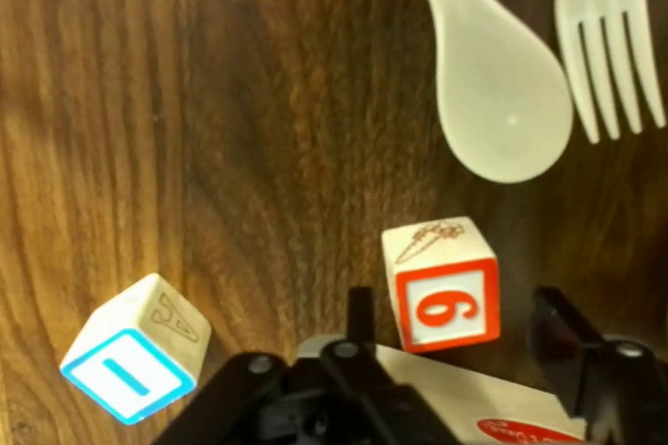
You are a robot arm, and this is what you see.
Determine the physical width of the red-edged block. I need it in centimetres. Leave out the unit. 3.2
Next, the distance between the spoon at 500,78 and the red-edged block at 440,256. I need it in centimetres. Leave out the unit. 5.3
